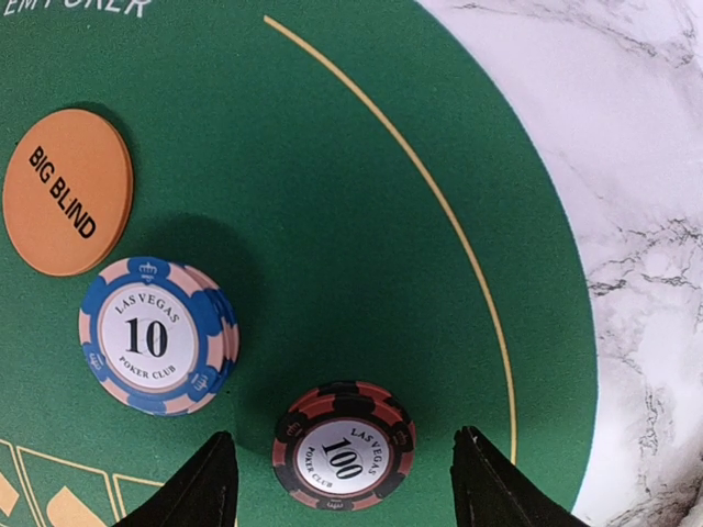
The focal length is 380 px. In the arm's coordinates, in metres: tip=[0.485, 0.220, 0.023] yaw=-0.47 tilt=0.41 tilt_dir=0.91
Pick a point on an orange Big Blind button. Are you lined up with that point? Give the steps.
Orange Big Blind button: pixel (68, 190)
Going straight down, the gripper lands at: (346, 450)
Gap right in the image ≈ -0.079 m
Gap up in the image ≈ 0.073 m
Image right, in the arm's axes = (cos(yaw), sin(yaw)) = (cos(-0.47), sin(-0.47)) = (0.892, -0.453)
Image up, in the arm's axes = (-sin(yaw), cos(yaw)) = (0.453, 0.892)
Move = gap right · image right + gap up · image up = -0.079 · (0.892, -0.453) + 0.073 · (0.453, 0.892) = (-0.037, 0.101) m
Goal = tip + move = (0.485, 0.220) + (-0.037, 0.101) = (0.448, 0.321) m
Distance to move = √((-0.037)² + 0.101²) = 0.108 m
Lined up (within 0.02 m)? 0.108 ≥ 0.02, so no
